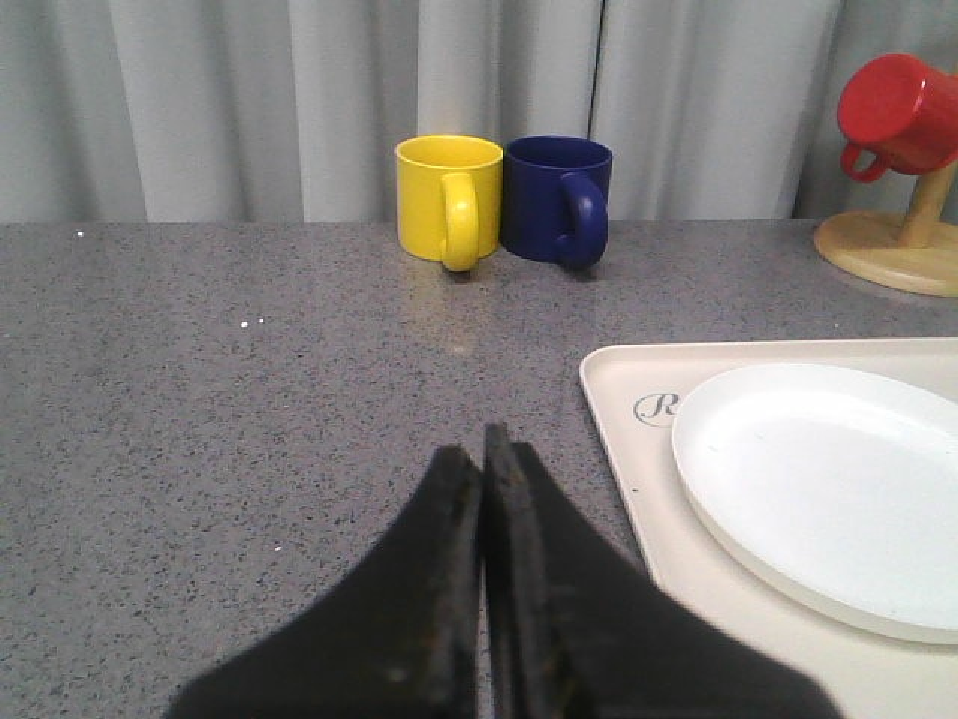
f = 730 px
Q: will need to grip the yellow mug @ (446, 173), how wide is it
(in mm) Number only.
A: 84
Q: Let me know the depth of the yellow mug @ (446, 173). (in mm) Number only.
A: 559
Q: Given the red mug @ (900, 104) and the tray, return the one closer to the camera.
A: tray
